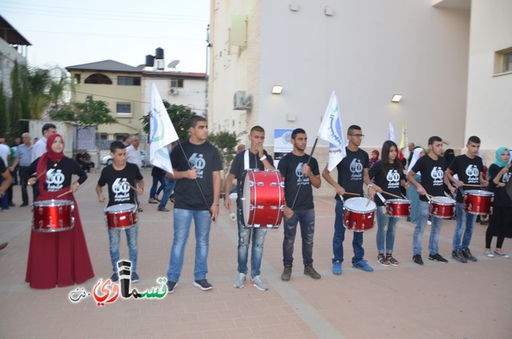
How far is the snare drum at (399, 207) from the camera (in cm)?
618.8
